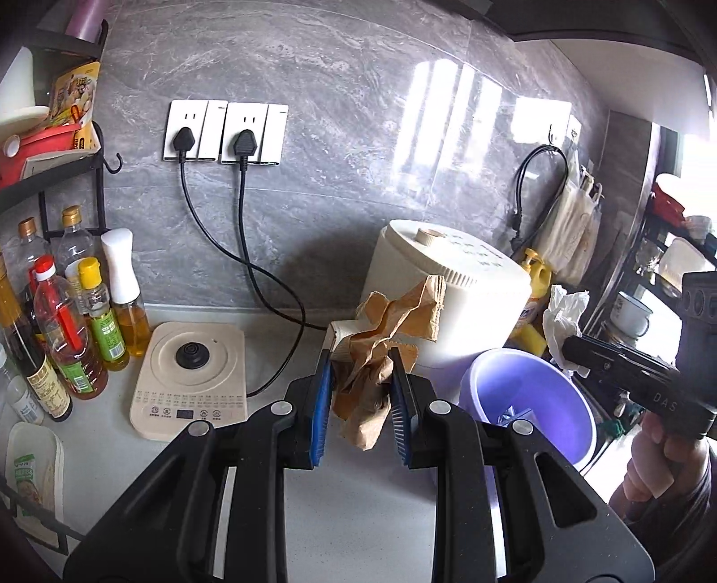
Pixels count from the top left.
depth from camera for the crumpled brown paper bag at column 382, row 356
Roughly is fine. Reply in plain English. From the lens, the crumpled brown paper bag at column 382, row 356 is about 106 mm away.
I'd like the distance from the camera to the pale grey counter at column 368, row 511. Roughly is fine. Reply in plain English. The range from the camera to the pale grey counter at column 368, row 511 is 250 mm.
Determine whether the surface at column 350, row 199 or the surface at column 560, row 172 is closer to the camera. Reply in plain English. Between the surface at column 350, row 199 and the surface at column 560, row 172, the lens is nearest to the surface at column 350, row 199.
